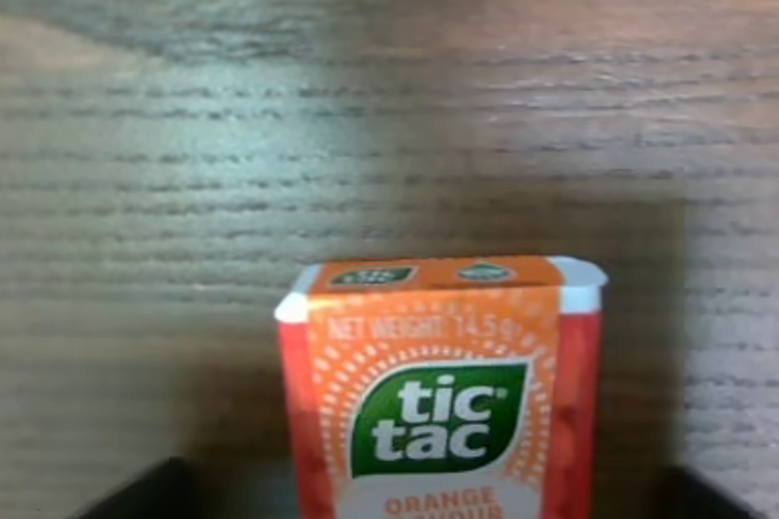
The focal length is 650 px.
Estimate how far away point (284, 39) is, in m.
0.082
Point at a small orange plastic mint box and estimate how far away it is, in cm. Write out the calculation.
Pixel: (441, 344)
Opposite edges: (292, 439), (590, 439)
Apparent span = 590 − 292 = 298 px
True span ≈ 3.7 cm
Depth = focal length × true span / apparent span = 650 × 3.7 / 298 = 8.1 cm
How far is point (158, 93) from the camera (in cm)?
8.4
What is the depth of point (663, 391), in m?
0.093
